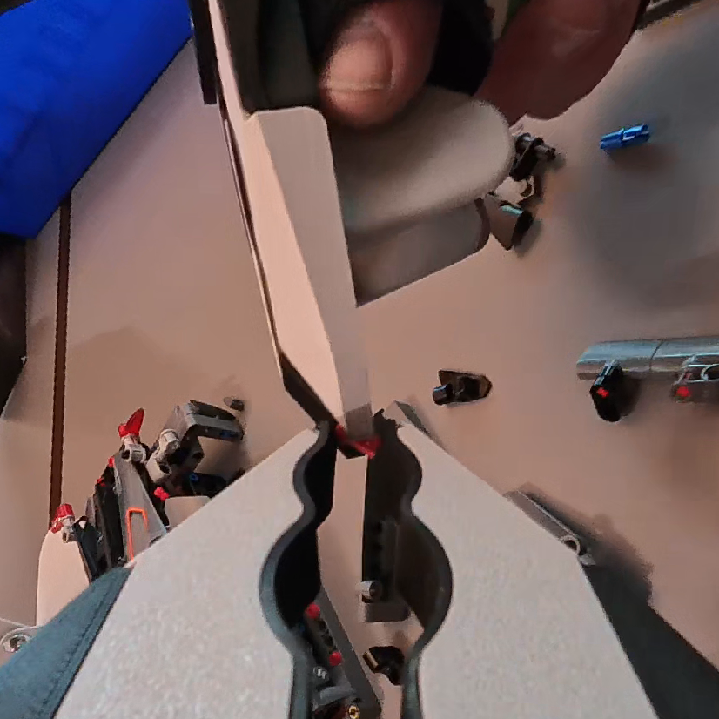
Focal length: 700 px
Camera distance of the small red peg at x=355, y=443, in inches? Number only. 5.8
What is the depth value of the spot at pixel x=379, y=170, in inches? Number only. 6.3
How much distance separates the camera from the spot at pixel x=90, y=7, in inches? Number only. 18.0
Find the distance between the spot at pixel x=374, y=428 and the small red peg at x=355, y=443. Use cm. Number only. 0.5
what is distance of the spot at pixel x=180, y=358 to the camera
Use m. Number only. 0.423
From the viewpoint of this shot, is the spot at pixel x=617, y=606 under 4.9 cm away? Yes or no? No
